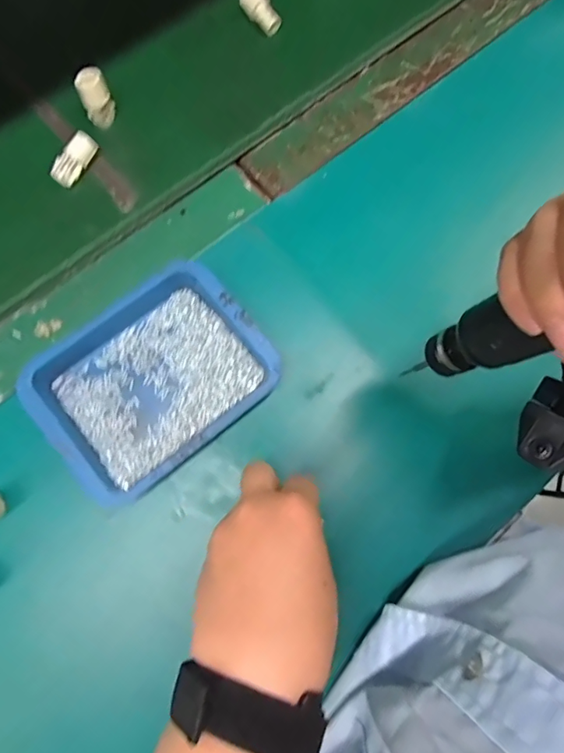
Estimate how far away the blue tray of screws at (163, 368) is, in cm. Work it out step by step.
Edges: (57, 451), (242, 310)
Physical span ≈ 16.4 cm
Span in pixels = √((242 - 57)² + (451 - 310)²) = 233 px
Focal length ≈ 480 px
Distance from the camera = focal length · physical span / span in pixels = 480 · 16.4 / 233 = 33.8 cm
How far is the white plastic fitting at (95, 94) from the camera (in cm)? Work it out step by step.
Edges: (83, 68), (108, 127)
Physical span ≈ 5.4 cm
Span in pixels = √((108 - 83)² + (127 - 68)²) = 64 px
Distance from the camera = focal length · physical span / span in pixels = 480 · 5.4 / 64 = 40.5 cm
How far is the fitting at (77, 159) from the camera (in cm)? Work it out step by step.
Edges: (91, 137), (56, 182)
Physical span ≈ 4.7 cm
Span in pixels = √((91 - 56)² + (182 - 137)²) = 57 px
Distance from the camera = focal length · physical span / span in pixels = 480 · 4.7 / 57 = 39.6 cm
